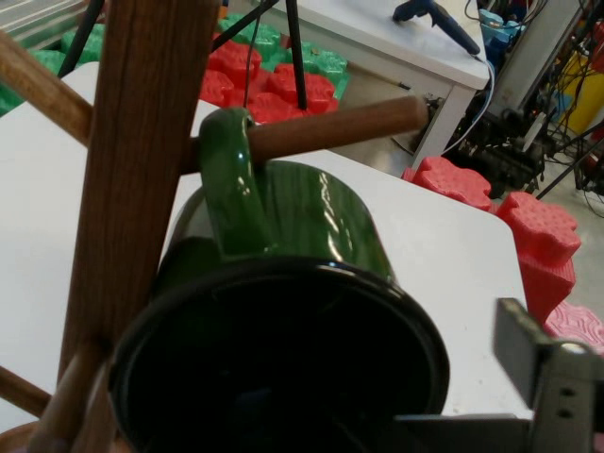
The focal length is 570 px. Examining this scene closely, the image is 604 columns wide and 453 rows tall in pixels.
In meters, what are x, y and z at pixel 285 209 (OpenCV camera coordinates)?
(-0.004, -0.004, 0.151)

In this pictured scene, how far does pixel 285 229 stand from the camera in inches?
5.69

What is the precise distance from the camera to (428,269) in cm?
62.8

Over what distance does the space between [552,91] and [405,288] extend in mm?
1806

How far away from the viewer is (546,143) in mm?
2220

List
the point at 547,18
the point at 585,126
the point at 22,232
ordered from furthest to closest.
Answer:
the point at 585,126
the point at 547,18
the point at 22,232

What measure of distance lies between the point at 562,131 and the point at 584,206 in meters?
0.712

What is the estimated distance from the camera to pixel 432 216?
718 mm

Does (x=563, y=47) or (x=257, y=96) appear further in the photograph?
(x=563, y=47)

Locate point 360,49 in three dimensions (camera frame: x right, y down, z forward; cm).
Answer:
(12.7, -38.3, 124.4)

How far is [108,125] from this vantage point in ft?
0.442

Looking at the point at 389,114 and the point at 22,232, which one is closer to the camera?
the point at 389,114

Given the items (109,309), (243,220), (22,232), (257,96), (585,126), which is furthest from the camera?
(585,126)

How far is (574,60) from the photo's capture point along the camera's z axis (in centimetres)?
264.7

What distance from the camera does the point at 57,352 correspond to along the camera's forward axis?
0.410 m

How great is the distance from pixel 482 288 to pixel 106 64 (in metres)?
0.568

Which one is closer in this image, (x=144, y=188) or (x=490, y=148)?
(x=144, y=188)

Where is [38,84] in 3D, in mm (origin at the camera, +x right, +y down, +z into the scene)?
(-63, -34, 138)

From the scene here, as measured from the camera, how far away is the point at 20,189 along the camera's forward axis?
529 millimetres

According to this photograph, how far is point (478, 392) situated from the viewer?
506 mm

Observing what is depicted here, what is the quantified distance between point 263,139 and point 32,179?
0.466 meters

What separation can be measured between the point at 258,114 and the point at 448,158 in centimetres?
129.8

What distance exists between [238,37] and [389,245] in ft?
2.167
